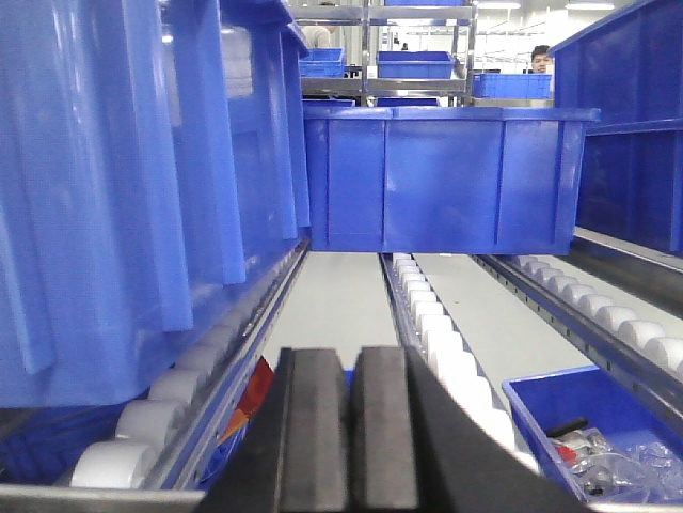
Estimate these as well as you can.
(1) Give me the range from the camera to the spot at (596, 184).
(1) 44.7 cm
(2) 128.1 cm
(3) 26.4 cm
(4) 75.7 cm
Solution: (4) 75.7 cm
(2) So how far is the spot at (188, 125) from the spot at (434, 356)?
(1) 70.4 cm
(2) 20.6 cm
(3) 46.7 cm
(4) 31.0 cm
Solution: (2) 20.6 cm
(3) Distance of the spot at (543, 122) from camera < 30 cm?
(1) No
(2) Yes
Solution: (1) No
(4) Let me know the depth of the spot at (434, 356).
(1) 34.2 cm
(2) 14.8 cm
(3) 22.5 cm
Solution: (1) 34.2 cm
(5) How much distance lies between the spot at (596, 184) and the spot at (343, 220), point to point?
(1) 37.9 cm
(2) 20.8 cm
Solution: (1) 37.9 cm
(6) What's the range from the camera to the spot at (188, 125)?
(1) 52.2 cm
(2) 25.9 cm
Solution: (2) 25.9 cm
